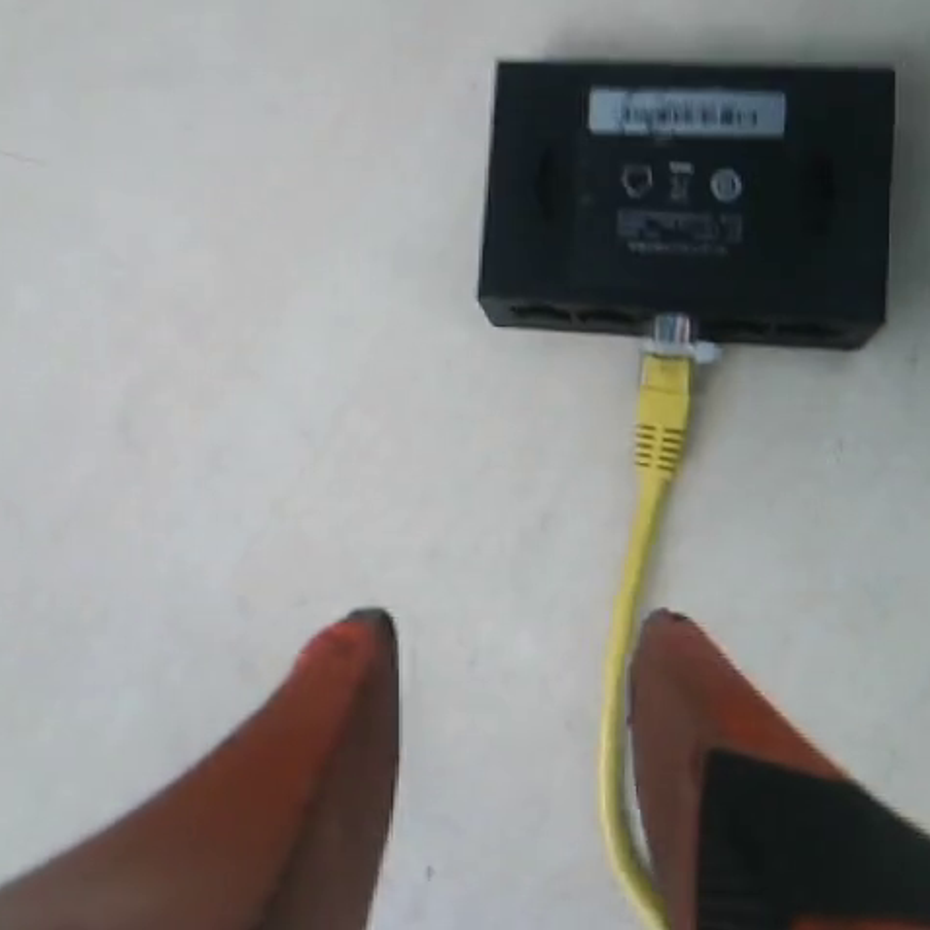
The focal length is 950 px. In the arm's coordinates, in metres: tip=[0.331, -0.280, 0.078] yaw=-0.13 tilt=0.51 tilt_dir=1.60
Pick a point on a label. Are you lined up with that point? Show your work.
Label: pixel (621, 111)
Going straight down, the gripper lands at: (555, 630)
Error right in the picture ≈ 0.014 m
Error up in the picture ≈ 0.108 m
Picture right, in the arm's axes = (cos(yaw), sin(yaw)) = (cos(-0.13), sin(-0.13)) = (0.992, -0.130)
Picture up, in the arm's axes = (-sin(yaw), cos(yaw)) = (0.130, 0.992)
Move = error right × picture right + error up × picture up = 0.014 × (0.992, -0.130) + 0.108 × (0.130, 0.992) = (0.028, 0.105) m
New position = tip + move = (0.331, -0.280) + (0.028, 0.105) = (0.359, -0.175) m
Length of the move = √(0.028² + 0.105²) = 0.109 m
Lined up (within 0.02 m)? 0.109 ≥ 0.02, so no
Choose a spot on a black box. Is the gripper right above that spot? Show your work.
Black box: pixel (707, 193)
Going straight down, the gripper lands at: (555, 630)
Error right in the picture ≈ 0.032 m
Error up in the picture ≈ 0.090 m
Picture right, in the arm's axes = (cos(yaw), sin(yaw)) = (cos(-0.13), sin(-0.13)) = (0.992, -0.130)
Picture up, in the arm's axes = (-sin(yaw), cos(yaw)) = (0.130, 0.992)
Move = error right × picture right + error up × picture up = 0.032 × (0.992, -0.130) + 0.090 × (0.130, 0.992) = (0.043, 0.085) m
New position = tip + move = (0.331, -0.280) + (0.043, 0.085) = (0.374, -0.195) m
Length of the move = √(0.043² + 0.085²) = 0.095 m
Lined up (within 0.02 m)? 0.095 ≥ 0.02, so no
